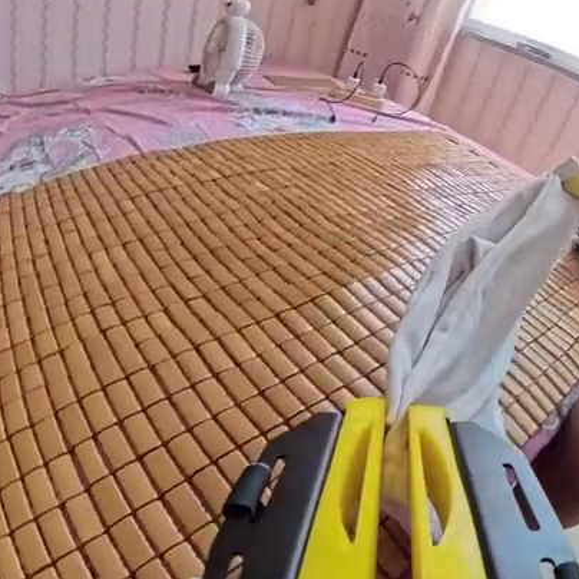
I'm checking: the point at (168, 380) further than 82 centimeters from the camera? Yes or no?
Answer: no
Is the point at (416, 72) nearer the camera than the point at (166, 434), or is it the reverse?
Answer: point at (166, 434)
How far is it from the point at (380, 208) over to the point at (121, 492) in cm? Leave out the unit.
Answer: 62.4
Order the point at (546, 85) and the point at (380, 208) by distance to the camera: which is closest?
Answer: point at (380, 208)
Is the point at (121, 492) located more distant from the camera compared to the point at (513, 155)? Yes or no?
Answer: no
